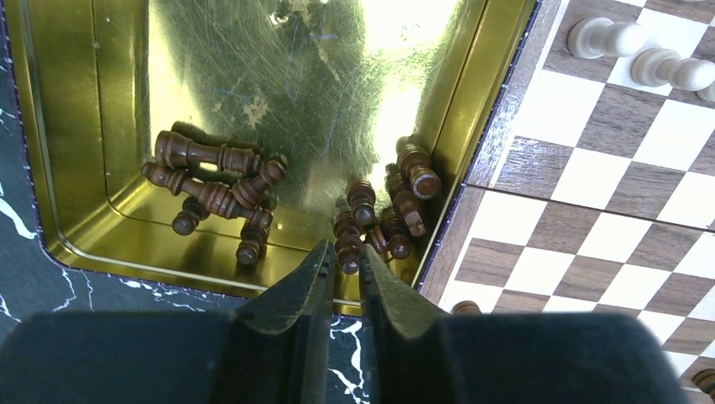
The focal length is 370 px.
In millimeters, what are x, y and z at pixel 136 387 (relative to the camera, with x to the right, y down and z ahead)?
(-17, 15, 29)

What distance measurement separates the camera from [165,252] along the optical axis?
0.585 ft

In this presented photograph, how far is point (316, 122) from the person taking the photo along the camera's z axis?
18.2 cm

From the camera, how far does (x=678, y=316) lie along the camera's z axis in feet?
0.73

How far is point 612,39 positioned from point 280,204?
0.16 metres

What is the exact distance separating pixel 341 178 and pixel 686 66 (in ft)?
0.49

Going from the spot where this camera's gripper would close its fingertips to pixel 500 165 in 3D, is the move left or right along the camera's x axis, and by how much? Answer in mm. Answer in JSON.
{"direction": "right", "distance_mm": 74}

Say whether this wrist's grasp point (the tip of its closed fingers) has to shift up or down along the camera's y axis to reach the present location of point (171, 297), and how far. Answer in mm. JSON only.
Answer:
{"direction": "down", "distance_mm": 43}

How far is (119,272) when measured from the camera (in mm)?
163

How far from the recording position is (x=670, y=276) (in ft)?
0.68

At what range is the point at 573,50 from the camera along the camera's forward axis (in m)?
0.15

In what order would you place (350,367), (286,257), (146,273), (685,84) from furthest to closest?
1. (350,367)
2. (286,257)
3. (146,273)
4. (685,84)

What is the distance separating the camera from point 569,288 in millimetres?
210

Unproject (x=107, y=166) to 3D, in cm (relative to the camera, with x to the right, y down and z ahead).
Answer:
(-12.7, -2.1, 18.9)

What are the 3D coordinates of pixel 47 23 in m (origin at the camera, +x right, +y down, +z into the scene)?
(-0.113, -0.068, 0.134)

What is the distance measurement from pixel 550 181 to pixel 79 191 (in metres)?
0.23

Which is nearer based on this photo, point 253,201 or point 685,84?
point 685,84

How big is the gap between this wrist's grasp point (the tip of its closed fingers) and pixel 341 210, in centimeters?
5.7

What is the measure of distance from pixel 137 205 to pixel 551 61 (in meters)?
0.21

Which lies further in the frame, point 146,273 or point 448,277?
point 448,277

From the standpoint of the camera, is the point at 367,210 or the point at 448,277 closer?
the point at 367,210

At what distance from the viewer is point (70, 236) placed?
0.531ft

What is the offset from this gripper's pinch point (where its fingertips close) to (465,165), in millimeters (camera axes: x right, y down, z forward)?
(47, -34, -5)

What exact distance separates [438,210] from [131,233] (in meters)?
0.15

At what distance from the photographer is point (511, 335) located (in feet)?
0.10

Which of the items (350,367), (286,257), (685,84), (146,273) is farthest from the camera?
(350,367)

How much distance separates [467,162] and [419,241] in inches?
1.81
